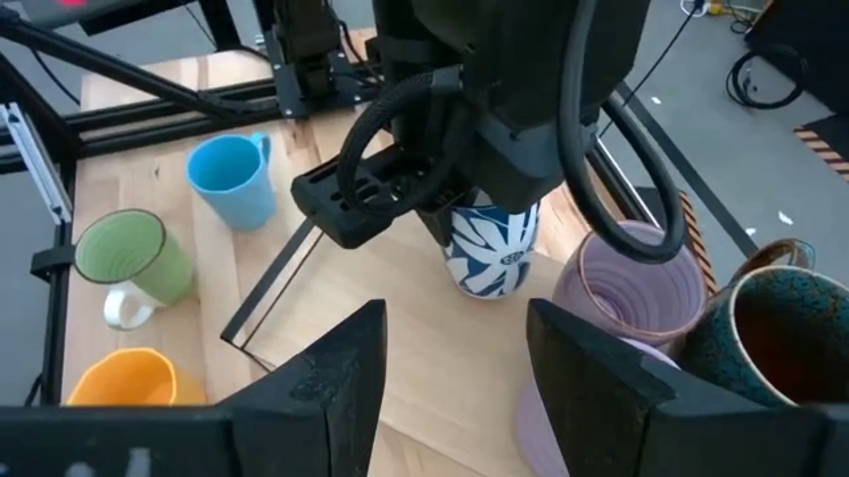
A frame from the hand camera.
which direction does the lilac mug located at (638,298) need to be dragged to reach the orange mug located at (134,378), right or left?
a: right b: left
b
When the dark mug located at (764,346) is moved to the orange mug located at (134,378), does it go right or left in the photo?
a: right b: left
b
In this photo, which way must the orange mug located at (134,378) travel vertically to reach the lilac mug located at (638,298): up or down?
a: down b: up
b
